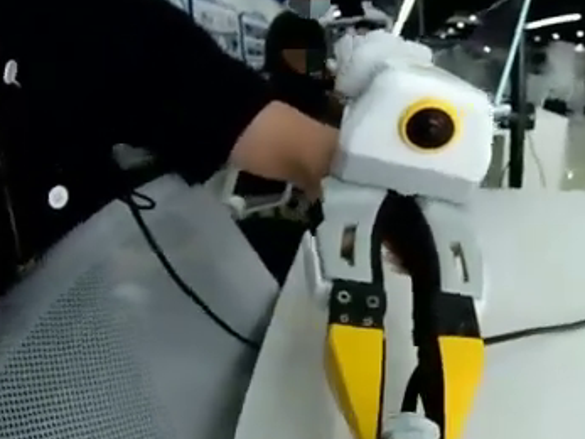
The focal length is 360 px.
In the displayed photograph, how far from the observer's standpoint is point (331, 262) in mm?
151

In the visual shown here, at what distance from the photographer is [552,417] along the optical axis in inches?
6.43

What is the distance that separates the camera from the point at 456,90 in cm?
14.3

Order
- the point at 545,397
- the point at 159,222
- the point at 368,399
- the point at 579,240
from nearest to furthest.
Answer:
the point at 368,399, the point at 545,397, the point at 159,222, the point at 579,240

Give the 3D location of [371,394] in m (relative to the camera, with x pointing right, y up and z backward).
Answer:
(0.026, -0.061, -0.112)

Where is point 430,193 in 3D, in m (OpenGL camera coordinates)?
(0.072, 0.015, -0.180)

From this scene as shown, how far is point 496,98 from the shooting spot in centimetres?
49.5

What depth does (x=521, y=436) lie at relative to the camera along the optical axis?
16.0cm

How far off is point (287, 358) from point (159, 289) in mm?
120

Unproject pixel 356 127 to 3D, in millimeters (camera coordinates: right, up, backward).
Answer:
(28, 44, -163)

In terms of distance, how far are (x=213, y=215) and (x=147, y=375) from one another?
0.584 ft

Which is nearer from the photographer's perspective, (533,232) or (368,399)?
(368,399)

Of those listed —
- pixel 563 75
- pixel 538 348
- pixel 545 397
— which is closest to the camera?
pixel 545 397

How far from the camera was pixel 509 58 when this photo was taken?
0.45m

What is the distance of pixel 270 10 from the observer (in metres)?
3.58

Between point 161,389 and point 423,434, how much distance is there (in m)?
0.19

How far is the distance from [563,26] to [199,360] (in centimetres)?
581.0

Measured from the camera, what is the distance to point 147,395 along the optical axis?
20.8 cm

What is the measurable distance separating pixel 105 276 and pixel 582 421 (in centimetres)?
35.3

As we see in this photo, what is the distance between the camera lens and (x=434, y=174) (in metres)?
0.17

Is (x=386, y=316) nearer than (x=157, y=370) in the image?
No

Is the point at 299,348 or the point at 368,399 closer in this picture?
the point at 368,399

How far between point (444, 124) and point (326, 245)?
0.08m
